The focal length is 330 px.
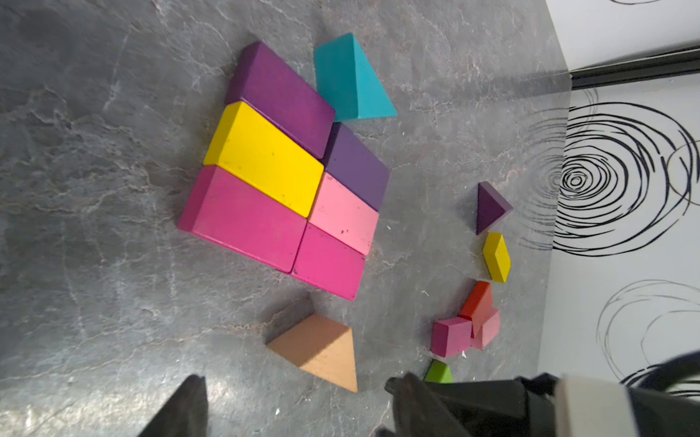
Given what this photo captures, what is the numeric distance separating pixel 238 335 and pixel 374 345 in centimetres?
12.9

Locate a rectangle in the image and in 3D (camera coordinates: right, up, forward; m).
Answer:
(264,157), at (-0.041, 0.027, 0.151)

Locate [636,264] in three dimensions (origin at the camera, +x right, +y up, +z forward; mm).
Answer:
(532, -77, 727)

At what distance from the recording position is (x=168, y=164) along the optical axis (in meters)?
0.13

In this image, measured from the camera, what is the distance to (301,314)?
20.2cm

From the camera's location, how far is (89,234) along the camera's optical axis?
10.9 centimetres

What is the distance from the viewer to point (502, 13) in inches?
16.74

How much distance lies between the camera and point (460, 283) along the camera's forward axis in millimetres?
391

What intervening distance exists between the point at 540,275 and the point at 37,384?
74.3cm

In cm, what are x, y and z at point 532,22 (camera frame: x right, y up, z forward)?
(26.3, 27.3, 52.4)

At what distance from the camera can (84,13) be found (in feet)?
0.33

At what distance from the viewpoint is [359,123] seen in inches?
8.99

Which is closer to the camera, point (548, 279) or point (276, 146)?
point (276, 146)

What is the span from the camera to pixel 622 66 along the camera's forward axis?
0.77 meters

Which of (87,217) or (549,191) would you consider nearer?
(87,217)

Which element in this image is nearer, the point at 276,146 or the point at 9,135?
the point at 9,135

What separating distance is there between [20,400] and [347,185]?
169 mm

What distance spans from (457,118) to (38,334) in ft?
1.16
